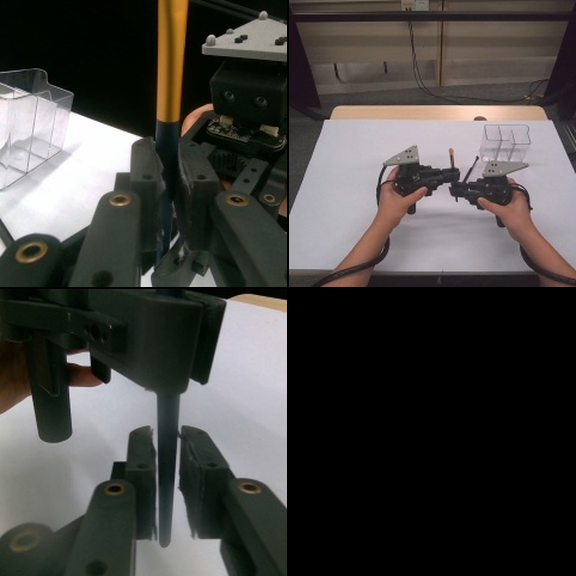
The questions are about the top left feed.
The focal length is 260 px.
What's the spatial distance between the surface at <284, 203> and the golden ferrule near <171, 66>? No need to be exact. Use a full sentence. The Euclidean distance from the surface at <284, 203> to the golden ferrule near <171, 66> measures 19 centimeters.
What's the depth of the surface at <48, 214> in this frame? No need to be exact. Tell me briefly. The surface at <48, 214> sits 25 centimeters from the camera.
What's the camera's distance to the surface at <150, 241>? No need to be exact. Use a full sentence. The camera sees the surface at <150, 241> at a depth of 7 centimeters.
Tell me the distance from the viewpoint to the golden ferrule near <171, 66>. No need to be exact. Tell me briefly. The golden ferrule near <171, 66> sits 7 centimeters from the camera.
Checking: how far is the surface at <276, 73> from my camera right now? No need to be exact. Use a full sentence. Judging by eye, the surface at <276, 73> is 14 centimeters from the camera.
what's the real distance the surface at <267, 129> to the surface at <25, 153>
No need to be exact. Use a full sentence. The surface at <267, 129> and the surface at <25, 153> sit about 24 centimeters from each other.
